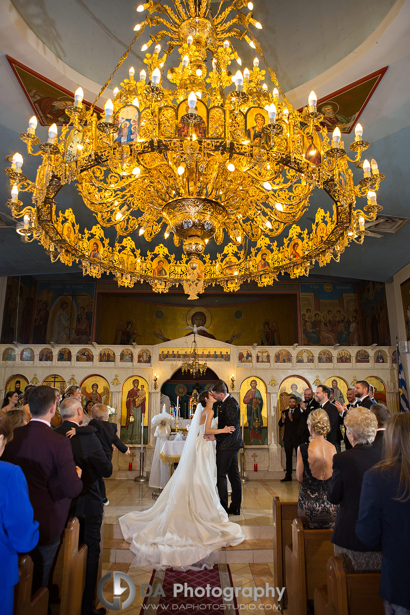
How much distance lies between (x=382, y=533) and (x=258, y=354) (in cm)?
1142

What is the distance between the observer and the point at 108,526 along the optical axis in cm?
598

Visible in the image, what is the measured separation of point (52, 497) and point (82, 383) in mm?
10837

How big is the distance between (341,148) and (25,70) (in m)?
4.79

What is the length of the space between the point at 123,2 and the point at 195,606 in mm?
7820

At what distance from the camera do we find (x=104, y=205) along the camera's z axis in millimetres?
5004

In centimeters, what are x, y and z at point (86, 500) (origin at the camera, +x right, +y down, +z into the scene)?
(-114, 186, 390)

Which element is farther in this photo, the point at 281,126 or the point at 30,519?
the point at 281,126

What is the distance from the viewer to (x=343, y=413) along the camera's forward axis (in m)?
7.88

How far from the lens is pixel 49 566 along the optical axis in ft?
9.66

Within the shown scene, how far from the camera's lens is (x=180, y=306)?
17797 millimetres

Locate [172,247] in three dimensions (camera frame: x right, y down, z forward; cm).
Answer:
(-109, -202, 1368)

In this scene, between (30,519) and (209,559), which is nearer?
(30,519)

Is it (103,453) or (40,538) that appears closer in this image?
(40,538)

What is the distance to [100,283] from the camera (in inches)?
639

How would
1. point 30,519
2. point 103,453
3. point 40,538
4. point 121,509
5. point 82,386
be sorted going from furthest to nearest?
point 82,386 > point 121,509 > point 103,453 > point 40,538 > point 30,519

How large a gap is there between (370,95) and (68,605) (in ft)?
23.9

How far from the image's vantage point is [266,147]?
3480mm

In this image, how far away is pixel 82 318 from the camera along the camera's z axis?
629 inches

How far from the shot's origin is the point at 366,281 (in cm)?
1555

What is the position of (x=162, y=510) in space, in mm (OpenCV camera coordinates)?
(-618, 2934, 5848)

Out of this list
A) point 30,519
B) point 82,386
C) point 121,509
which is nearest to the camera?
point 30,519

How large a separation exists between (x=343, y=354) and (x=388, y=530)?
12136mm
